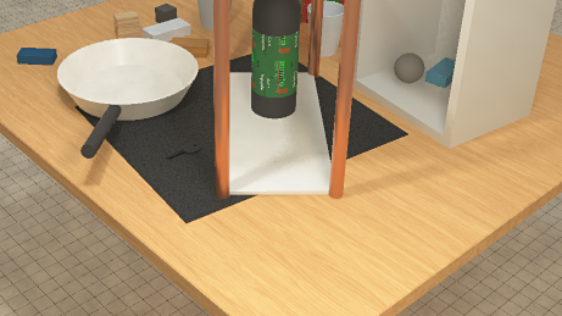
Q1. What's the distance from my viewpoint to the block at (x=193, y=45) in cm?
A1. ~153 centimetres

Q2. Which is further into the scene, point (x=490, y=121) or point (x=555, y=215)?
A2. Point (x=555, y=215)

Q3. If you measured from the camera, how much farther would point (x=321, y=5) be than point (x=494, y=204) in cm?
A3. ~21 centimetres

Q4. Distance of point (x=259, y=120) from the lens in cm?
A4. ~135 centimetres

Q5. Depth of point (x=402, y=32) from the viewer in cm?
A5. ~146 centimetres

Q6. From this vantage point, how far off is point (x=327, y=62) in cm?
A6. ~154 centimetres

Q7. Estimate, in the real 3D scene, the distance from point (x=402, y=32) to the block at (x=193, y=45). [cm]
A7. ~39 centimetres

